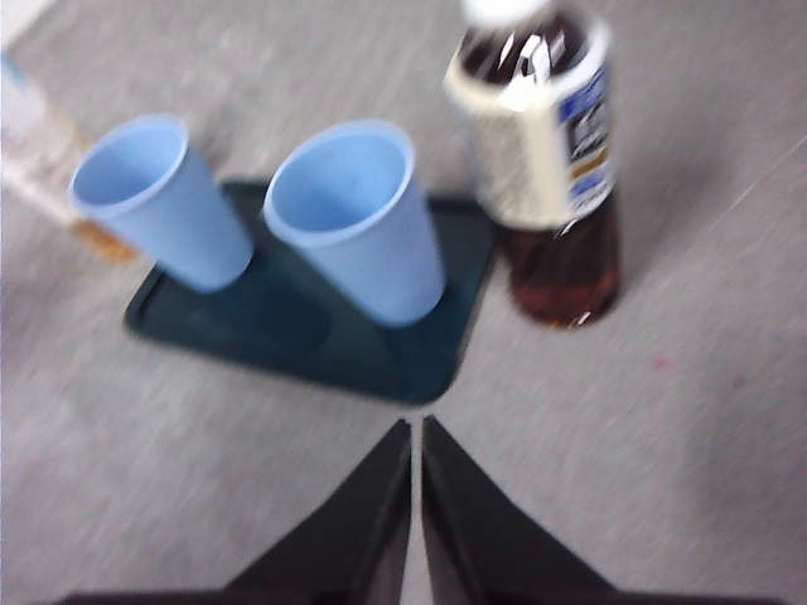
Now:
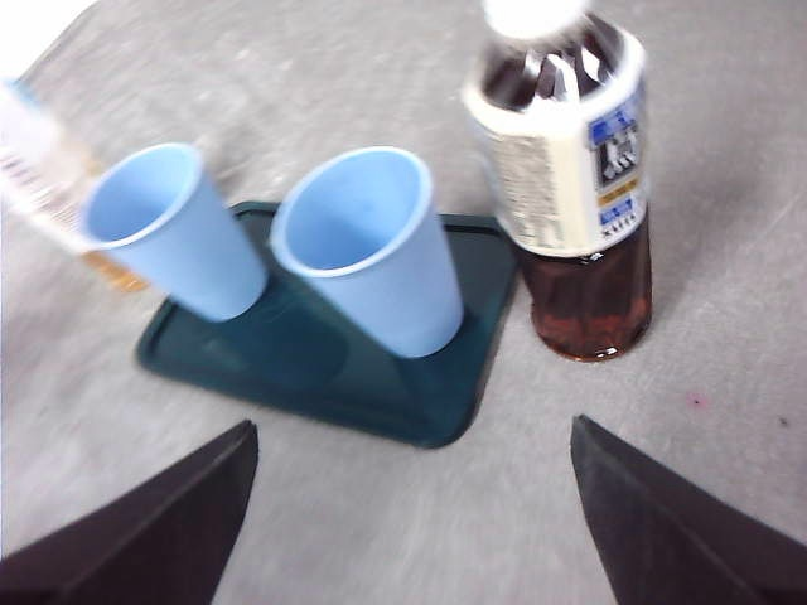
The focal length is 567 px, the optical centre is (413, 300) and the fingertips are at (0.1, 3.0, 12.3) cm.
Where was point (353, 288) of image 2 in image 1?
[341, 255]
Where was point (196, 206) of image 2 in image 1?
[184, 177]
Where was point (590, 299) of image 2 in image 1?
[563, 268]
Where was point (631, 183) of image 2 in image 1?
[598, 159]
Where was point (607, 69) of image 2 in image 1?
[576, 51]
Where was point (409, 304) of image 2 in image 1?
[394, 272]
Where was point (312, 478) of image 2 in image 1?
[300, 433]
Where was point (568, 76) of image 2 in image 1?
[540, 56]
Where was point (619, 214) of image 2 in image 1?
[588, 189]
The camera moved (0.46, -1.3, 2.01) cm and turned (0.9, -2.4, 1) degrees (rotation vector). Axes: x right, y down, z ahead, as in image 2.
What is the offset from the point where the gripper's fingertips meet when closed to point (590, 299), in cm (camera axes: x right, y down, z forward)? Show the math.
Same point in image 1: (563, 268)
Lens distortion: small
With the camera's turn undone = (563, 268) rotated by (-0.9, 2.4, -1) degrees = (588, 274)
Shift in y = 274 - 299 = -25 px
Pixels from centre = 274 - 300 = -26 px
Depth = (focal length · move down - pixels from centre · move ahead) / shift = (567 · (-1.3) - (-26) · 2.01) / (-25) = (-737.1 - (-52.26)) / (-25) = -684.84 / (-25) = 27.4 cm
Right of the camera = (x - centre x) · depth / focal length = (590 - 413) · 27.4 / 567 = 8.6 cm
Down from the camera = (y - centre y) · depth / focal length = (299 - 300) · 27.4 / 567 = 0.0 cm
Offset = (right, down, depth) - fingertips = (8.6, 0.0, 27.4) - (0.1, 3.0, 12.3) = (8.5, -3.0, 15.1) cm
Would the fingertips close on that exact spot? no
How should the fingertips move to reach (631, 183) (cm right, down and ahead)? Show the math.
Same point in image 1: (598, 159)
Lens distortion: small
With the camera's turn undone = (598, 159) rotated by (-0.9, 2.4, -1) degrees = (621, 163)
Shift in y = 163 - 183 = -20 px
Pixels from centre = 163 - 300 = -137 px
Depth = (focal length · move down - pixels from centre · move ahead) / shift = (567 · (-1.3) - (-137) · 2.01) / (-20) = (-737.1 - (-275.37)) / (-20) = -461.73 / (-20) = 23.1 cm
Right of the camera = (x - centre x) · depth / focal length = (631 - 413) · 23.1 / 567 = 8.9 cm
Down from the camera = (y - centre y) · depth / focal length = (183 - 300) · 23.1 / 567 = -4.8 cm
Offset = (right, down, depth) - fingertips = (8.9, -4.8, 23.1) - (0.1, 3.0, 12.3) = (8.8, -7.8, 10.8) cm
Would the fingertips close on that exact spot? no
